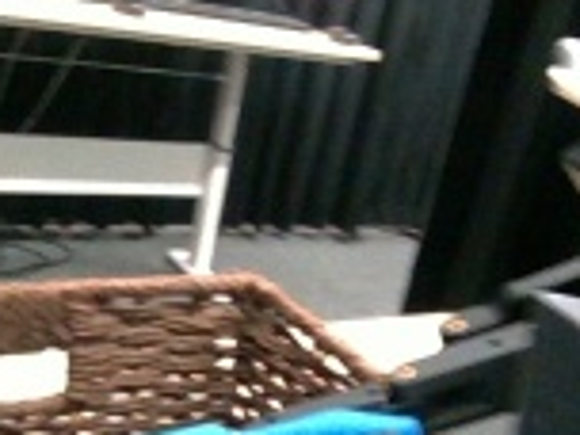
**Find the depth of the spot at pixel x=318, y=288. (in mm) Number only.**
2555

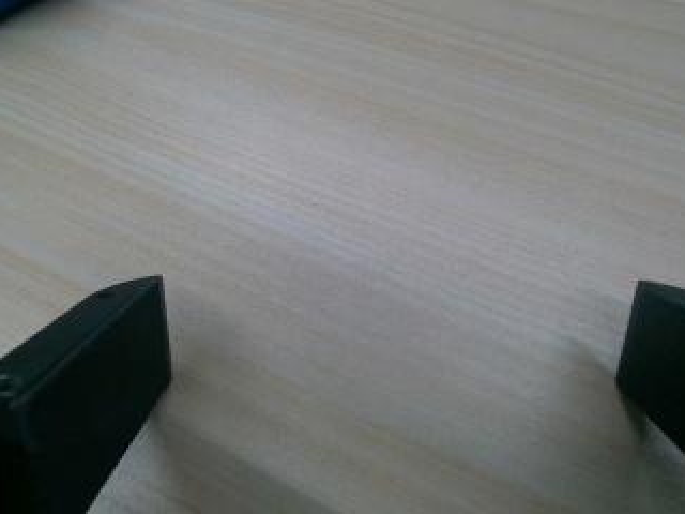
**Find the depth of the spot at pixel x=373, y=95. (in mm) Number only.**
132

